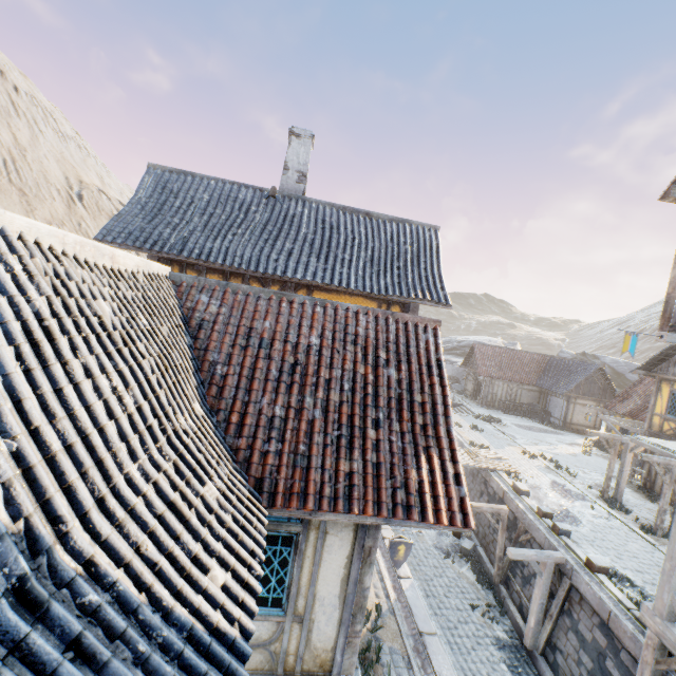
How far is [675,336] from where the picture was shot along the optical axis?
6691mm

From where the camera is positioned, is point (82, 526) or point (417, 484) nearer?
point (82, 526)

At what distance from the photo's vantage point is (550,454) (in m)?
20.9

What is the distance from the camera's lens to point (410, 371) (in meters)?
6.39

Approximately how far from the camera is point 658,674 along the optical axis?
7.06m

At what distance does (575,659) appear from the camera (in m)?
9.20

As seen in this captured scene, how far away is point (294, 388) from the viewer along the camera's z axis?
18.7ft

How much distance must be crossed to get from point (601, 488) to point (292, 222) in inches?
756

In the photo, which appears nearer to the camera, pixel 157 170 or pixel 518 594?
pixel 157 170

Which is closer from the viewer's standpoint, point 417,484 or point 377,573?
point 417,484

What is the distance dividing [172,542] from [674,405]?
74.7 ft

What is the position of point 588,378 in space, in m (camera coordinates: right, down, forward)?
(21.07, 3.42, 28.39)

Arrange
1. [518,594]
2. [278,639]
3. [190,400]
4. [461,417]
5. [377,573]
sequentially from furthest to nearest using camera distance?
1. [461,417]
2. [518,594]
3. [377,573]
4. [278,639]
5. [190,400]

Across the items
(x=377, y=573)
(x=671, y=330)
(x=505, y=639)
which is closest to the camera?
(x=671, y=330)

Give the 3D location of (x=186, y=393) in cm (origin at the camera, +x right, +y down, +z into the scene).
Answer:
(-205, 75, 456)

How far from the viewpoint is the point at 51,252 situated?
10.8 ft

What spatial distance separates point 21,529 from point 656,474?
24.1 meters

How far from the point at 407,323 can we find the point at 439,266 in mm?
5263

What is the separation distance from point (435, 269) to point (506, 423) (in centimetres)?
2134

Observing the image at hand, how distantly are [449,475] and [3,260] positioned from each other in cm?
585

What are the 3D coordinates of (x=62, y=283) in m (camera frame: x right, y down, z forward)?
(-2.59, -0.51, 3.18)

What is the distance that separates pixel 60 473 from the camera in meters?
2.19

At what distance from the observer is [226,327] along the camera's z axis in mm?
6086
